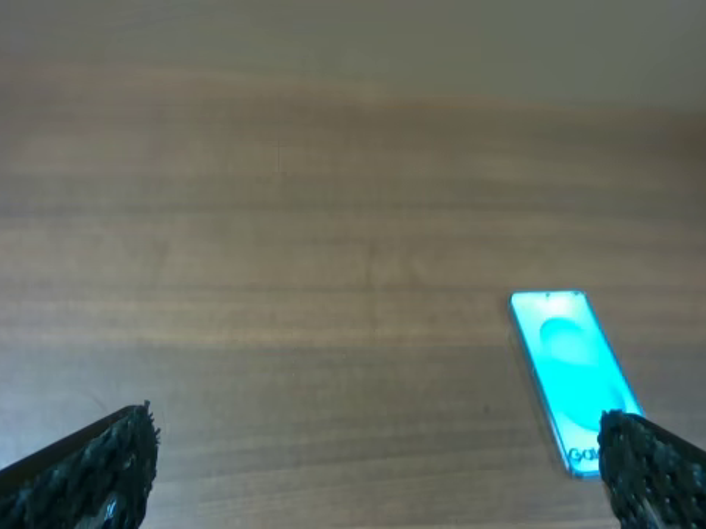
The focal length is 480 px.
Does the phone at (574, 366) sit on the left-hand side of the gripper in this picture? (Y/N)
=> N
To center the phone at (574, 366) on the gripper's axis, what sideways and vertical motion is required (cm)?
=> right: 14.0 centimeters, down: 15.2 centimeters
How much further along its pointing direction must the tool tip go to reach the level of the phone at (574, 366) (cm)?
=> 21.6 centimeters
